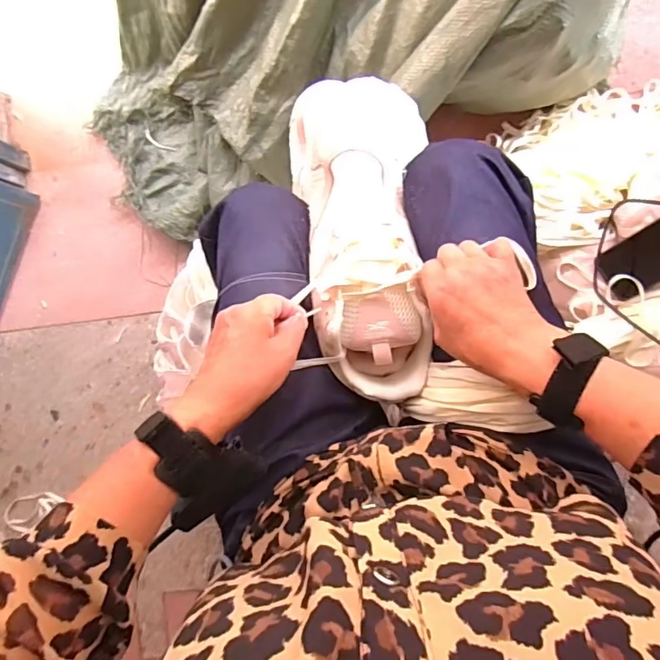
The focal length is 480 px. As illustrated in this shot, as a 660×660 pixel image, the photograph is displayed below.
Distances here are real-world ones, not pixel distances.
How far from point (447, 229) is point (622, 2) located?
521 mm

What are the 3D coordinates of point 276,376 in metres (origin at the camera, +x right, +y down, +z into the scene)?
(-0.037, 0.033, 0.342)

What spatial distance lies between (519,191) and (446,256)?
0.468 ft

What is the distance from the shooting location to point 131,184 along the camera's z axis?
95.7 cm

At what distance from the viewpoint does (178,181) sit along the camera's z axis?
0.95 m

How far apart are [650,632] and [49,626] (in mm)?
280

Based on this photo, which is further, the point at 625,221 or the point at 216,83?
the point at 216,83

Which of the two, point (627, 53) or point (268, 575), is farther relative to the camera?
point (627, 53)

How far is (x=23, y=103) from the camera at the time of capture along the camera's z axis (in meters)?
1.06

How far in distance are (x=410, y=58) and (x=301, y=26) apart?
0.576 ft

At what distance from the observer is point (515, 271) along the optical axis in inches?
14.08

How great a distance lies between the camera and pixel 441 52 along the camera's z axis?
23.99 inches

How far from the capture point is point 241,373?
328mm

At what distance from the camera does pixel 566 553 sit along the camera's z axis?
0.711 ft

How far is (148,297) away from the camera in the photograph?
3.203ft

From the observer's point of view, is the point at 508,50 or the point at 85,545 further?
the point at 508,50

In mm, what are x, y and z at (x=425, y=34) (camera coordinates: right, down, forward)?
(130, -397, 627)

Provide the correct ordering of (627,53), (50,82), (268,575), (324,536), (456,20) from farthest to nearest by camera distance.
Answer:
1. (50,82)
2. (627,53)
3. (456,20)
4. (268,575)
5. (324,536)

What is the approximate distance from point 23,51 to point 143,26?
1.189 feet

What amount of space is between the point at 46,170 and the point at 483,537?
113.4cm

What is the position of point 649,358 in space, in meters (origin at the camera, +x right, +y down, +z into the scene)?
(0.473, 0.042, 0.682)

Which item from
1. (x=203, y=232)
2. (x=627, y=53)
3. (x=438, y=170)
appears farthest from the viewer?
(x=627, y=53)

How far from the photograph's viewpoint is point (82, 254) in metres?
1.01
